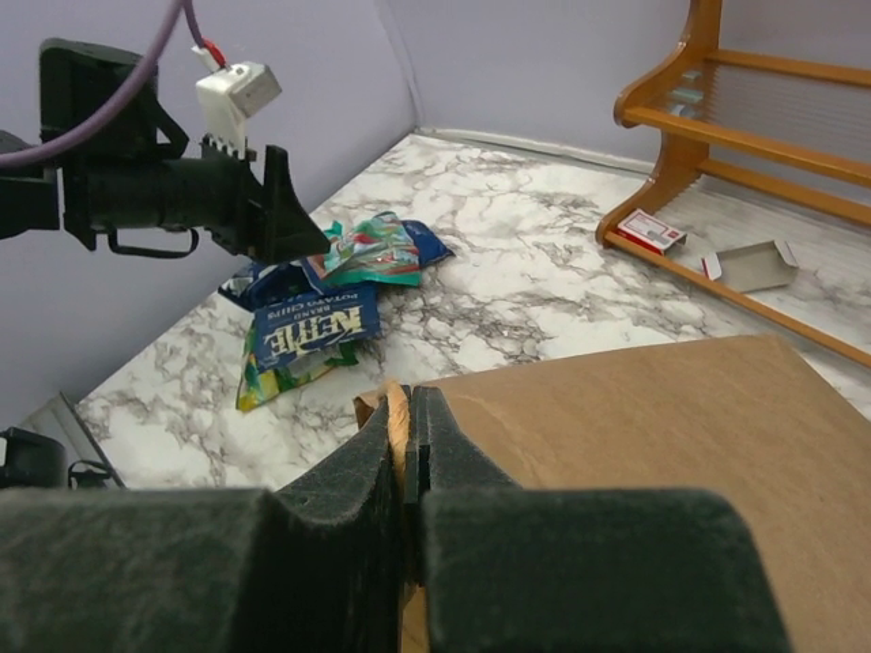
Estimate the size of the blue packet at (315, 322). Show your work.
Real span: about 14.6 cm
Endpoints: (253, 344), (375, 303)
Span in pixels = sqrt((375 - 253)^2 + (344 - 303)^2) = 129 px
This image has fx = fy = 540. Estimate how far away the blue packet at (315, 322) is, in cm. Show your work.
Depth = focal length * real span / span in pixels = 540 * 14.6 / 129 = 61.1 cm
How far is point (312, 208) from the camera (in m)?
0.936
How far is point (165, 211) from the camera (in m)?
0.394
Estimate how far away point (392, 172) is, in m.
0.912
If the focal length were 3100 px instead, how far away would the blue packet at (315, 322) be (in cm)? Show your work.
Depth = focal length * real span / span in pixels = 3100 * 14.6 / 129 = 350.9 cm
